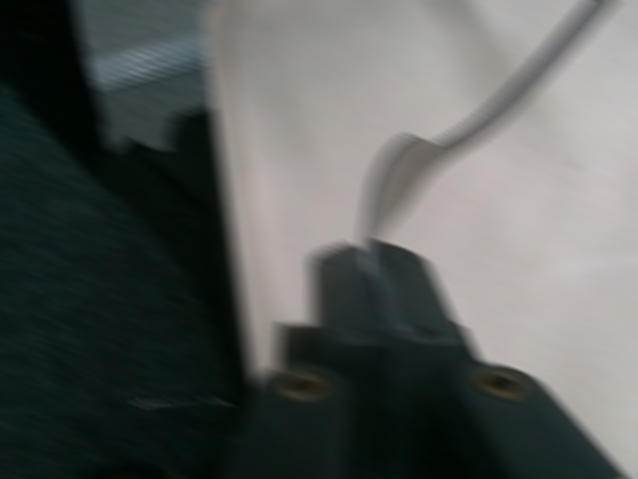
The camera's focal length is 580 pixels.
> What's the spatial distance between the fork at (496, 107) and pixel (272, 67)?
4.1 inches
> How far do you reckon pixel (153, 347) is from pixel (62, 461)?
2.0 inches
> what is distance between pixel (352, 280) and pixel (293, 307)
4.1 inches
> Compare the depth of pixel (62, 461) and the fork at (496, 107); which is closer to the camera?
Pixel (62, 461)
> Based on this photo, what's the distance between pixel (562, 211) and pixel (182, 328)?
6.0 inches
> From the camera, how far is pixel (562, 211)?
8.5 inches
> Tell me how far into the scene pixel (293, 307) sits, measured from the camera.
8.2 inches
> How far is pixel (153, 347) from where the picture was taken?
8.7 inches
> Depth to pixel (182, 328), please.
9.1 inches
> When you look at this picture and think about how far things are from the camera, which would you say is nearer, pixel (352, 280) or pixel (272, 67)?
Pixel (352, 280)
